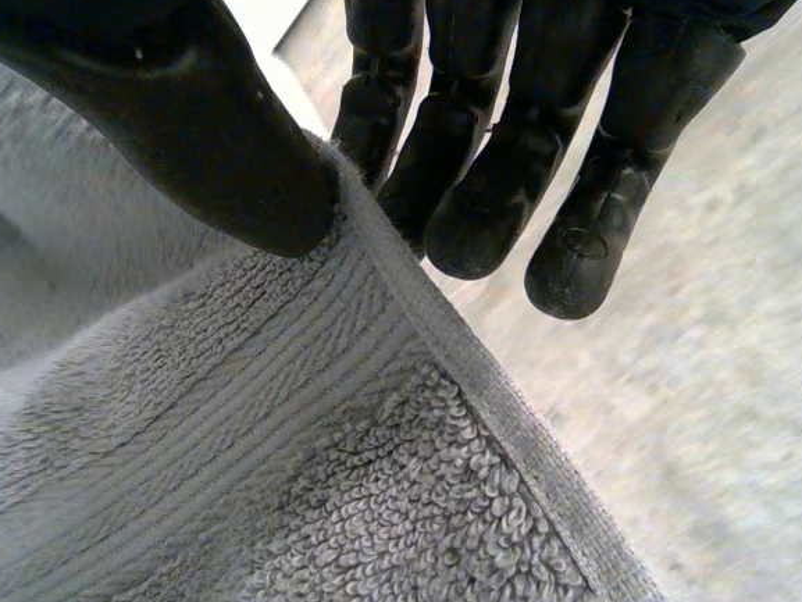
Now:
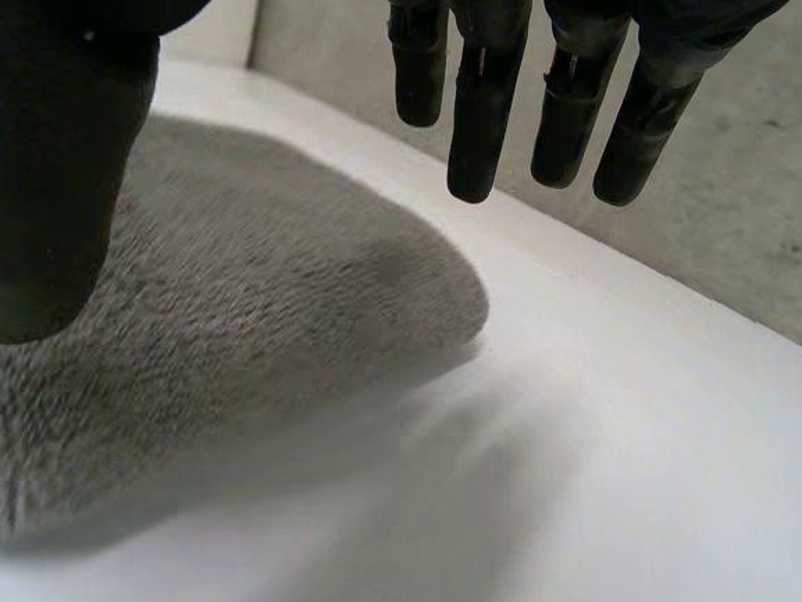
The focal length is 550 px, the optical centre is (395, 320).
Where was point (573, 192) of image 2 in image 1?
[484, 306]
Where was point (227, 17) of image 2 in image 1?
[285, 31]
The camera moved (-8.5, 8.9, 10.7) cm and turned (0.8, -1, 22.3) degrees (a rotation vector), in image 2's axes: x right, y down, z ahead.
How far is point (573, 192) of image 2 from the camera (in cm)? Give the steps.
Same point in image 1: (484, 306)
Lens distortion: small
Without the rotation = (484, 306) rotated by (-0.8, 1, -22.3) degrees = (483, 279)
Shift in x = 483 - 573 = -90 px
Pixels from centre = 483 - 395 = 88 px
Depth = (focal length * move right - pixels from centre * move ahead) / shift = (550 * (-8.5) - 88 * 10.7) / (-90) = (-4675 - 941.6) / (-90) = -5616.6 / (-90) = 62.4 cm
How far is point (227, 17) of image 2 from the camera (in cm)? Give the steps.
Same point in image 1: (285, 31)
Lens distortion: small
Without the rotation = (285, 31) rotated by (-0.8, 1, -22.3) degrees = (197, 103)
Shift in y = 103 - 17 = 86 px
Pixels from centre = 103 - 320 = -217 px
Depth = (focal length * move down - pixels from centre * move ahead) / shift = (550 * 8.9 - (-217) * 10.7) / 86 = (4895 - (-2321.9)) / 86 = 7216.9 / 86 = 83.9 cm
